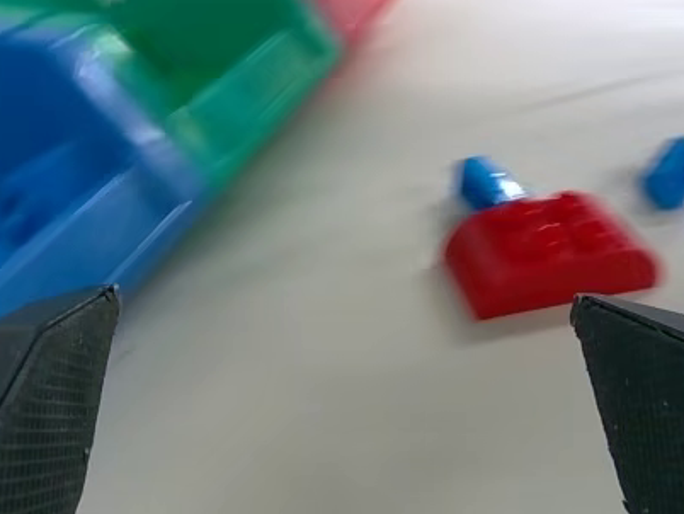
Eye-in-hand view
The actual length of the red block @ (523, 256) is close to 5.8 centimetres.
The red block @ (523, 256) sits 21.1 centimetres from the camera.
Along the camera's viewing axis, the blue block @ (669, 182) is 24.9 centimetres out.
